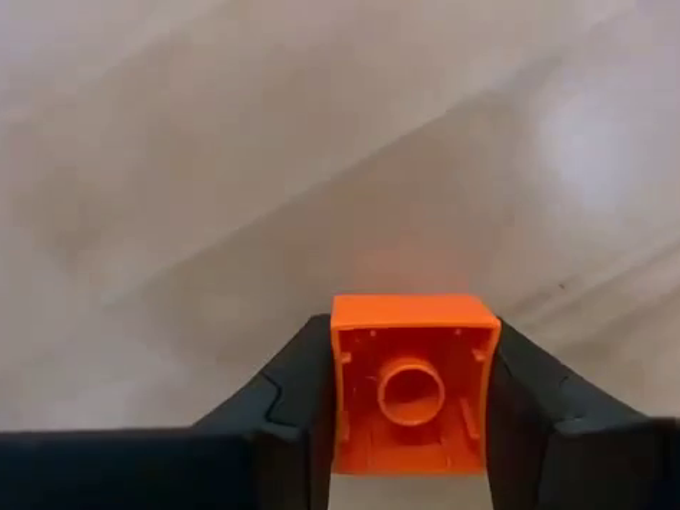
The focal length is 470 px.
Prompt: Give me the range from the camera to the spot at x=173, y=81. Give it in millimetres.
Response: 100 mm

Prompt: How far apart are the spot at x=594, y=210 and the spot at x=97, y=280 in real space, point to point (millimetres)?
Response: 113 mm

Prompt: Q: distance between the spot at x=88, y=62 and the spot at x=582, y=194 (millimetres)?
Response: 110 mm

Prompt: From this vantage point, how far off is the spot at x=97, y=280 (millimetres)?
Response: 109 mm

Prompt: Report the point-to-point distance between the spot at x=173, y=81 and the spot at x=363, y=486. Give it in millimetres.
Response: 105 mm

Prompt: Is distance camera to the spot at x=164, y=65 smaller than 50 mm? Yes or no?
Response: no

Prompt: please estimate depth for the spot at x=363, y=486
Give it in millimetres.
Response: 116 mm

